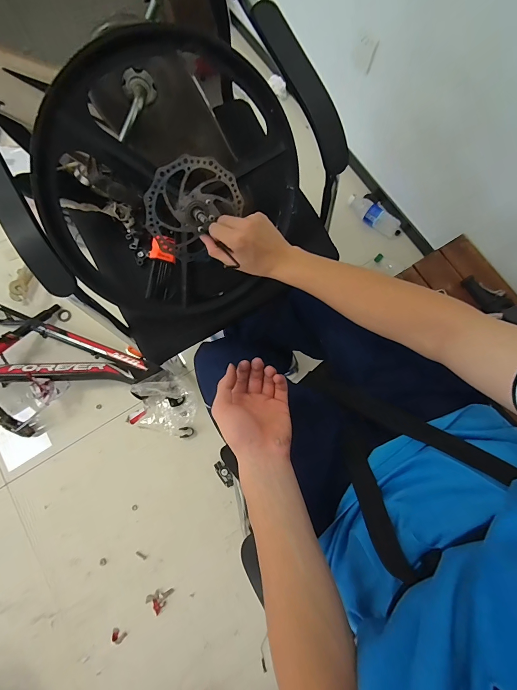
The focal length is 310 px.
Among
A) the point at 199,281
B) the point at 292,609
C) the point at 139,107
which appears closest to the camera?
the point at 292,609

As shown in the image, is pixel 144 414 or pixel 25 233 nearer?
pixel 25 233

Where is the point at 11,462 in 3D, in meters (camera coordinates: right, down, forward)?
(-0.795, 0.377, 1.005)

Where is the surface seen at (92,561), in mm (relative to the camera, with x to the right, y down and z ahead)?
(-494, 642, 928)

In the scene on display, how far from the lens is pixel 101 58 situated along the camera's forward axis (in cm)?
37.6

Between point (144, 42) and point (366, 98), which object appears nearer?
point (144, 42)

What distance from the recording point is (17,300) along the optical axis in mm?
1073

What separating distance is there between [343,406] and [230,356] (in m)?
0.223

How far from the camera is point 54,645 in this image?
87.0 centimetres

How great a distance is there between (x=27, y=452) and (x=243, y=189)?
3.492ft

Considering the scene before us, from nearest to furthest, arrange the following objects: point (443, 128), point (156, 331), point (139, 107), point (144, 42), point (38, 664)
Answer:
point (144, 42)
point (139, 107)
point (156, 331)
point (443, 128)
point (38, 664)

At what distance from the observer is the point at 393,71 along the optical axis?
2.764 ft

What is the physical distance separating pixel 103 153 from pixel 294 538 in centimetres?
53.4

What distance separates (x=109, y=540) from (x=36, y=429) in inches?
16.76

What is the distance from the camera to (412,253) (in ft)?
3.664

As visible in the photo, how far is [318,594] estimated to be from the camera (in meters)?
0.296

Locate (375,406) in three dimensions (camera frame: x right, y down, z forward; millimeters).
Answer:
(184, 97, 492)

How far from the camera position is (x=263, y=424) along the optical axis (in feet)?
1.191

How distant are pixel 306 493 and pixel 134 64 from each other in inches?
24.85

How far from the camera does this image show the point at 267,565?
12.26 inches

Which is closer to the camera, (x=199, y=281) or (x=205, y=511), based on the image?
(x=199, y=281)

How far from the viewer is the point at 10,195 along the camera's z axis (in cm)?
45.7

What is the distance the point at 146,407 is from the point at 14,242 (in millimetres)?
683
